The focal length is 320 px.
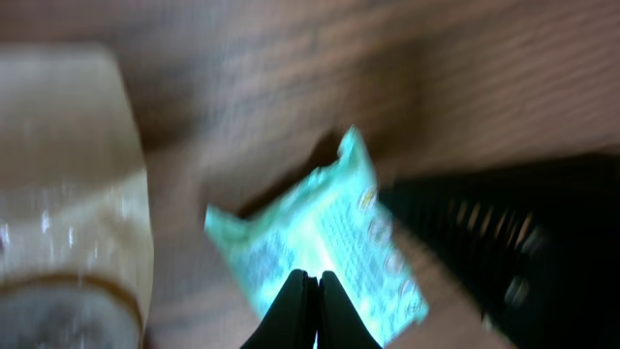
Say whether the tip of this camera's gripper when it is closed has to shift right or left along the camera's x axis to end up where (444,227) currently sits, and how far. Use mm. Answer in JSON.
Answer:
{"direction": "right", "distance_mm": 56}

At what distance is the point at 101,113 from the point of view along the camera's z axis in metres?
0.108

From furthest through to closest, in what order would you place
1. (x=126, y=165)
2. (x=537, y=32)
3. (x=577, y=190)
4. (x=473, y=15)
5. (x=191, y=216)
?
1. (x=537, y=32)
2. (x=473, y=15)
3. (x=191, y=216)
4. (x=126, y=165)
5. (x=577, y=190)

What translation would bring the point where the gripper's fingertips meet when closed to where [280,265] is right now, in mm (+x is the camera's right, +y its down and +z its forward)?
(-13, 6, 44)

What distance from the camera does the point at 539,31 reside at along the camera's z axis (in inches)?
7.87

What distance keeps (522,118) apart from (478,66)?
57mm

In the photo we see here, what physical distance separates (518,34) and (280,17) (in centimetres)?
15.5

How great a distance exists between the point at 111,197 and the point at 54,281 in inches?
1.33

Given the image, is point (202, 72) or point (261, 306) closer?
point (202, 72)

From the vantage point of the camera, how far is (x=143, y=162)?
11.9 centimetres

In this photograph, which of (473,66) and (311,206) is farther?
(473,66)

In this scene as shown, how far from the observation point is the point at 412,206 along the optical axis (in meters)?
0.133

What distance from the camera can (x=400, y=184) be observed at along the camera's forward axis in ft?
0.446

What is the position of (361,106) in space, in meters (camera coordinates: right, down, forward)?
(0.025, -0.035, 0.160)

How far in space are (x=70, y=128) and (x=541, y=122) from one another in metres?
0.268

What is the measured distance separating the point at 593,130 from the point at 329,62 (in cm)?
23.7

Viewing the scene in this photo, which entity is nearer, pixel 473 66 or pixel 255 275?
pixel 255 275

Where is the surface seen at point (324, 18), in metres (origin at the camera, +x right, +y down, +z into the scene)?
(0.006, -0.071, 0.143)

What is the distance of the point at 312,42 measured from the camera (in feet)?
0.468

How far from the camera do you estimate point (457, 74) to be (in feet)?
0.591

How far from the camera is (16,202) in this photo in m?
0.097

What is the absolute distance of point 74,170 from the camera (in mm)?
104

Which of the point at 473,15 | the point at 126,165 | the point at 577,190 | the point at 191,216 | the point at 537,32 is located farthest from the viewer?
the point at 537,32

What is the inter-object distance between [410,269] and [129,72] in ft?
0.598

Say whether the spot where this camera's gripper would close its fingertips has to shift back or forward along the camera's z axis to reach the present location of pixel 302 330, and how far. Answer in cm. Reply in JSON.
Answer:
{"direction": "back", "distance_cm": 3.0}

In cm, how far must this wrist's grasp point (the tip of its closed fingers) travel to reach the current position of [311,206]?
5.1

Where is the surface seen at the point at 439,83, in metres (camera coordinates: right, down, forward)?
(0.072, -0.051, 0.176)
